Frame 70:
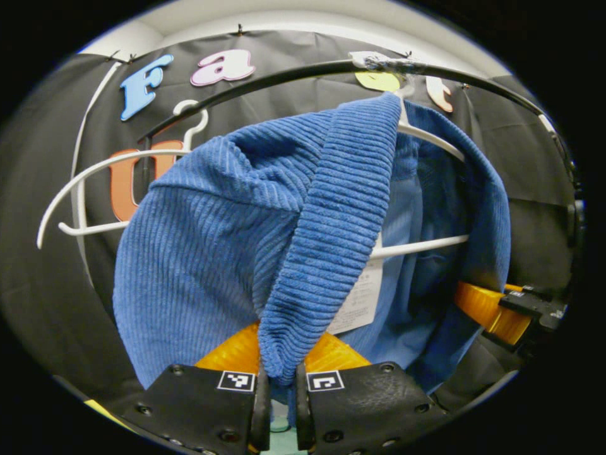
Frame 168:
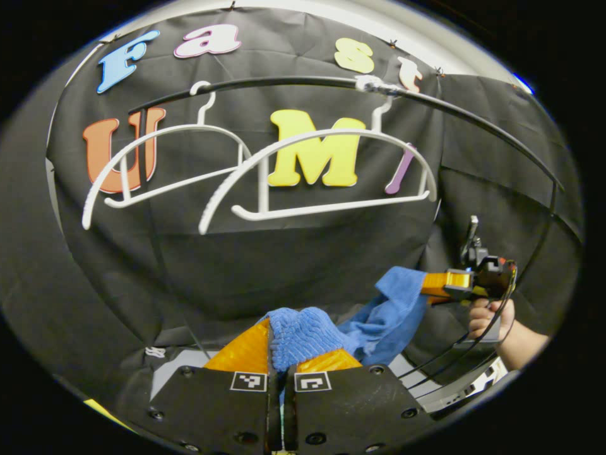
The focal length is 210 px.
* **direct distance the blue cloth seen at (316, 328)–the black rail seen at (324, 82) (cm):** 27.2
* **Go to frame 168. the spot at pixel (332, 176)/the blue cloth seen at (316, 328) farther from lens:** spot at pixel (332, 176)
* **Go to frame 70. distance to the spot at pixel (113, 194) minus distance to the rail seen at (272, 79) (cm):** 28.0
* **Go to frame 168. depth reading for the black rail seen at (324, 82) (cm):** 17.9
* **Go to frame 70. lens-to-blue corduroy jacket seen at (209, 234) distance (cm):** 8.4
